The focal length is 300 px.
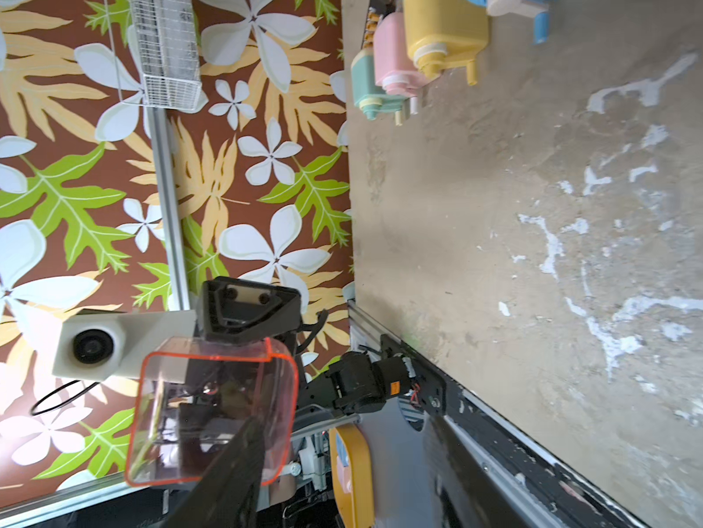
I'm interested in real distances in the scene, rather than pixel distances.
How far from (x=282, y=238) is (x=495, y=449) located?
1.862 feet

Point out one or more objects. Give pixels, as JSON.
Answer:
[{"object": "tray", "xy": [213, 411]}]

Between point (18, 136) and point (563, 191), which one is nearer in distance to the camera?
point (563, 191)

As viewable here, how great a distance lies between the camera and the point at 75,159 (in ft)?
1.79

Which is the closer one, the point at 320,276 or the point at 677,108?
the point at 677,108

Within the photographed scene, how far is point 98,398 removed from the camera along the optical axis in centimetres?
61.9

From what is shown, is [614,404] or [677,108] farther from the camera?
[614,404]

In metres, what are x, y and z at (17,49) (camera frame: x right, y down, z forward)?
(-0.585, -0.349, 0.493)

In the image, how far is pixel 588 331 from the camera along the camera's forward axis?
26.9 centimetres

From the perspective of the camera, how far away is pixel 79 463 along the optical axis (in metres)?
0.62

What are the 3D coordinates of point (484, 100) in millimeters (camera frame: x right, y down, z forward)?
(149, -172, 339)

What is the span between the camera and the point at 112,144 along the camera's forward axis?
564 millimetres

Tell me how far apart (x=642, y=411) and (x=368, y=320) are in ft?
1.68

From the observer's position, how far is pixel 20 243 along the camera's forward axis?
52.9 cm

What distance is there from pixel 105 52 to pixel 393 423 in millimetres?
899

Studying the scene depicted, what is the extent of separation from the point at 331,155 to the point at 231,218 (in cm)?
28.7

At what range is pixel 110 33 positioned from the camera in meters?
0.54

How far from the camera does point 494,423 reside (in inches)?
15.13
